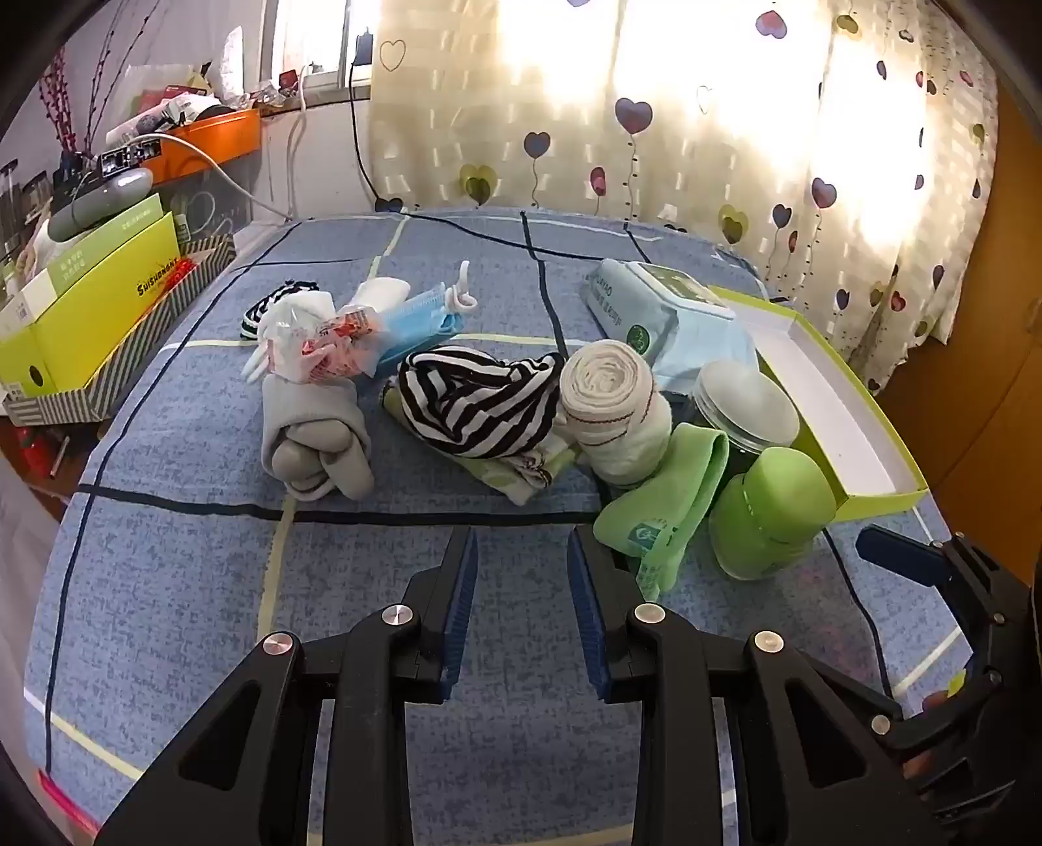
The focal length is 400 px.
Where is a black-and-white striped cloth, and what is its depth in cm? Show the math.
Location: (472, 403)
Endpoints: (402, 397), (556, 408)
Apparent span = sqrt((556 - 402)**2 + (408 - 397)**2) = 154 px
Physical span ~ 7.3 cm
Distance = focal length * physical span / apparent span = 400 * 7.3 / 154 = 19.0 cm
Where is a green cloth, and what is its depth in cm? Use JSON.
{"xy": [652, 521], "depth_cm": 15.4}
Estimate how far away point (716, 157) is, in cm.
49.1
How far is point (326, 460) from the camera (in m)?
0.17
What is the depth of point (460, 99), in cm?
40.6
